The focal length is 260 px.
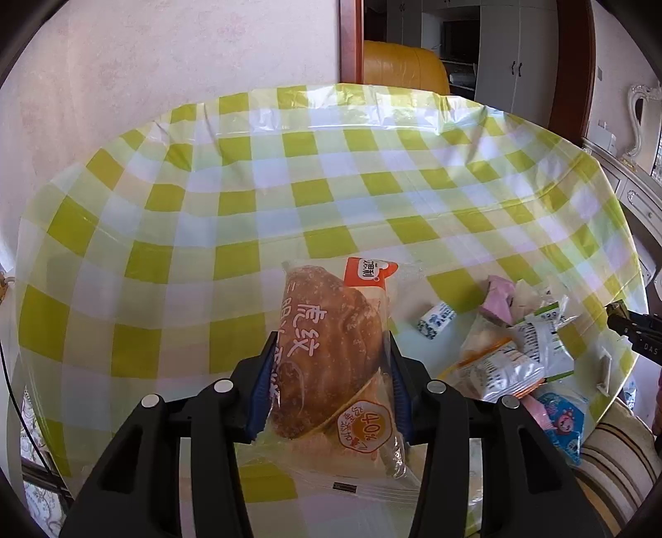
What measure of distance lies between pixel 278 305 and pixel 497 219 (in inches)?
13.94

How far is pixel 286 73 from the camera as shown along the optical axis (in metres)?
0.49

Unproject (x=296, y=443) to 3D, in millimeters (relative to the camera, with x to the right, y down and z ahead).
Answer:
(-14, 69, 88)

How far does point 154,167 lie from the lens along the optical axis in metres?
0.30

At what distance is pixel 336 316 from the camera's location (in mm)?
112

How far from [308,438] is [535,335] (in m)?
0.19

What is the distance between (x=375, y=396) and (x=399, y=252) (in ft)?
0.72

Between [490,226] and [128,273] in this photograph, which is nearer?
[128,273]

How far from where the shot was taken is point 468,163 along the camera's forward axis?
0.42 meters

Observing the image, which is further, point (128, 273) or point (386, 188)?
point (386, 188)

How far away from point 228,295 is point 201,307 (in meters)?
0.03

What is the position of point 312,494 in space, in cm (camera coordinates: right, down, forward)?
(-1.4, 15.0, 12.6)

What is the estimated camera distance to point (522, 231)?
0.32 meters

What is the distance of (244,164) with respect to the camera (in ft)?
1.22

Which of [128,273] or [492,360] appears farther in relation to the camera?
[128,273]

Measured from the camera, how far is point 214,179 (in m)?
0.36

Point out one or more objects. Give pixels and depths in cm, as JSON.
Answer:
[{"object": "checked tablecloth", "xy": [206, 206], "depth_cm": 32.9}, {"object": "brown bread bun", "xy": [331, 355], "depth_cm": 10.4}]

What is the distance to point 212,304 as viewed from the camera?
24.2 centimetres
